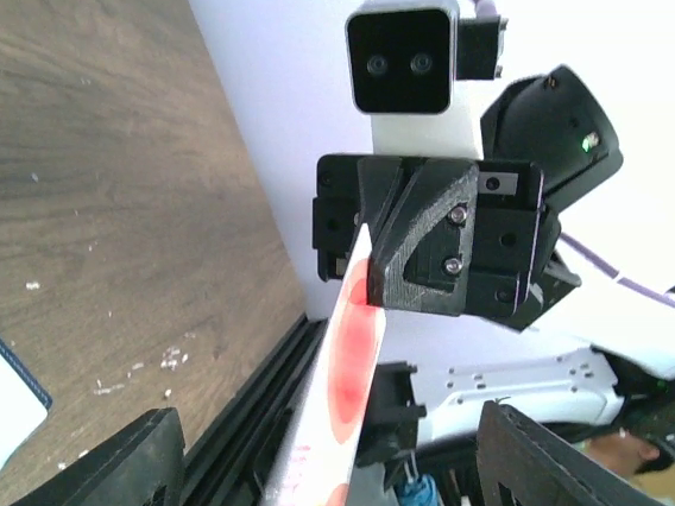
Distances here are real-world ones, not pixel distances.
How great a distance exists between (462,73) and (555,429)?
1.323 ft

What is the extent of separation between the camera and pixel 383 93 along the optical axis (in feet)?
0.652

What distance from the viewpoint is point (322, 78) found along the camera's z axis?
742 mm

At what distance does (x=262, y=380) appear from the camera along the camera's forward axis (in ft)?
1.674

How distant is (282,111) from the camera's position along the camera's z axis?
2.487 ft

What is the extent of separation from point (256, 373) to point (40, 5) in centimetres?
38.8

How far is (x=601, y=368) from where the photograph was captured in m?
0.448

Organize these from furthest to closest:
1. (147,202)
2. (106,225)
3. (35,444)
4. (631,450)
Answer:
1. (631,450)
2. (147,202)
3. (106,225)
4. (35,444)

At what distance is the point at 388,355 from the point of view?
2.621 feet

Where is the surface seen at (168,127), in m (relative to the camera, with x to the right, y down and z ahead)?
(-0.184, -0.136, 0.504)

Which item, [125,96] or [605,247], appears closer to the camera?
[125,96]

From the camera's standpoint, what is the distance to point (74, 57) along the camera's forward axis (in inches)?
15.33

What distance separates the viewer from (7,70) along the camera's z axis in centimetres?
31.3

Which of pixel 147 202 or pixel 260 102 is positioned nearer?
pixel 147 202

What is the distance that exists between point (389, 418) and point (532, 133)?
0.959 feet

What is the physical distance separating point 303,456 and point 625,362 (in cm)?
45.0

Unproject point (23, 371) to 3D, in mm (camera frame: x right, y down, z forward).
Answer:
(-171, 64, 245)

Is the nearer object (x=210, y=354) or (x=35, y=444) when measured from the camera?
(x=35, y=444)

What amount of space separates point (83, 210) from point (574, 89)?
0.330 meters

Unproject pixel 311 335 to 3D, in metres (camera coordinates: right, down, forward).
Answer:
(-0.039, 0.127, 0.712)

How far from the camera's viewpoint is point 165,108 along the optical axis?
0.514 m

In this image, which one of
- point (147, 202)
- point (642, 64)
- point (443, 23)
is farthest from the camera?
point (642, 64)

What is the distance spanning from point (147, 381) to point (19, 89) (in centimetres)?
22.5
